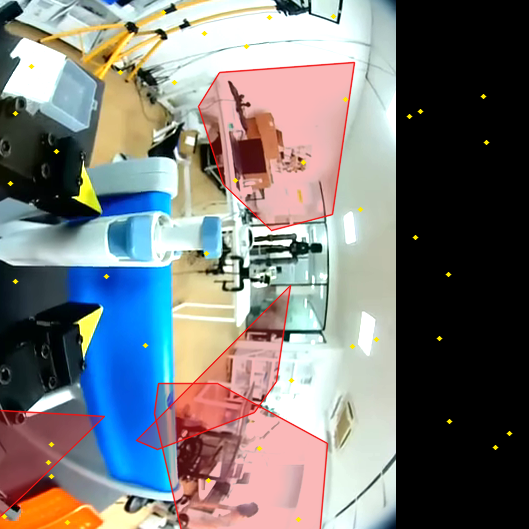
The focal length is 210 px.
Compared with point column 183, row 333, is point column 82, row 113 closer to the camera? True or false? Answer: true
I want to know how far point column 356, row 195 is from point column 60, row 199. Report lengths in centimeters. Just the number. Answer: 445.1
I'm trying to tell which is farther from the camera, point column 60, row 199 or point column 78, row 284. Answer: point column 78, row 284
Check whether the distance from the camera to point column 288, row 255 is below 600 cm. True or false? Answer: true
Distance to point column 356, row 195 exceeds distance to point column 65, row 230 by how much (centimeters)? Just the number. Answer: 295.0
